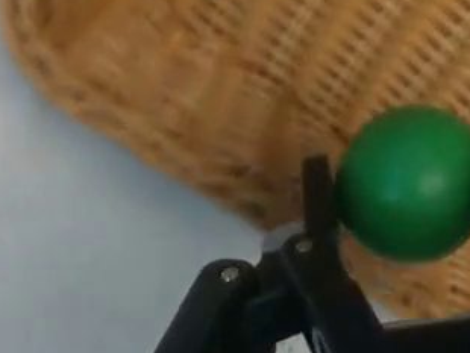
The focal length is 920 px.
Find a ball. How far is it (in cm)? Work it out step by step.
Position in the image: (413, 184)
Edges: (412, 106), (412, 261)
Apparent size = 261 - 106 = 155 px
Physical size ≈ 3.6 cm
Depth = focal length * physical size / apparent size = 920 * 3.6 / 155 = 21.4 cm
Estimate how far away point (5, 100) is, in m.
0.349
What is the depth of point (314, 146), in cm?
34.6
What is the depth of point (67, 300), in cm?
39.0
